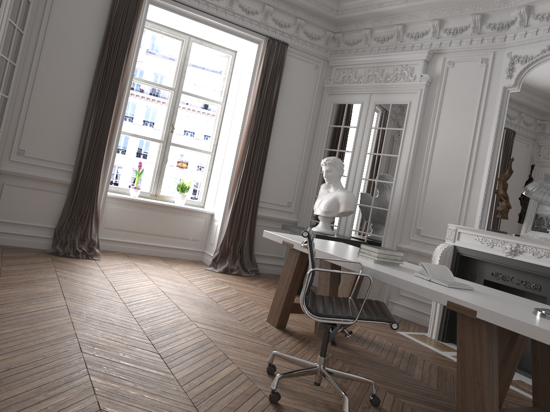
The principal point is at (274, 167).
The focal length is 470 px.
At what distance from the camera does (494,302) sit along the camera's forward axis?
2510 millimetres

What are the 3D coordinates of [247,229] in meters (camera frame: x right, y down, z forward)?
(-0.36, 0.82, 6.24)

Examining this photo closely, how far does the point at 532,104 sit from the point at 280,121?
122 inches

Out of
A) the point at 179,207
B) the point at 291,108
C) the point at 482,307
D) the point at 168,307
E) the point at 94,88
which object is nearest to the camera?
the point at 482,307

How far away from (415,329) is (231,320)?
2.15 metres

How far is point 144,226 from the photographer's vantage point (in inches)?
239

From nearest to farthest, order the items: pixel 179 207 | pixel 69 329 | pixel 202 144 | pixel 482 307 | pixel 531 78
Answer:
1. pixel 482 307
2. pixel 69 329
3. pixel 531 78
4. pixel 179 207
5. pixel 202 144

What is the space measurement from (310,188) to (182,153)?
373 cm

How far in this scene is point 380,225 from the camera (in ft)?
18.9

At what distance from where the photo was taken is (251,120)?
6220 millimetres

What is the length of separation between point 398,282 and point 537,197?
34.8 inches

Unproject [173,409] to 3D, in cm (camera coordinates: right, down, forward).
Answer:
(-48, 113, 222)

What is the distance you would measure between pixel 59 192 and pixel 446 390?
4.26 m

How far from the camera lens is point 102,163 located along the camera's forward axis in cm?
538

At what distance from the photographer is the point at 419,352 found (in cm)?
406

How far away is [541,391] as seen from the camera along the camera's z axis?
2.66m

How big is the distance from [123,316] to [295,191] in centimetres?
364

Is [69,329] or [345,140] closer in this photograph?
[69,329]

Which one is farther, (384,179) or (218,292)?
(384,179)

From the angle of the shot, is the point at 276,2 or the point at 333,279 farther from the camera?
the point at 276,2

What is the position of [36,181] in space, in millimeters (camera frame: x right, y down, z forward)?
(-2584, 153, 5139)

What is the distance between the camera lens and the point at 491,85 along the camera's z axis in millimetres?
5187

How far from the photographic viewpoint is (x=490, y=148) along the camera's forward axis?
5.02 metres
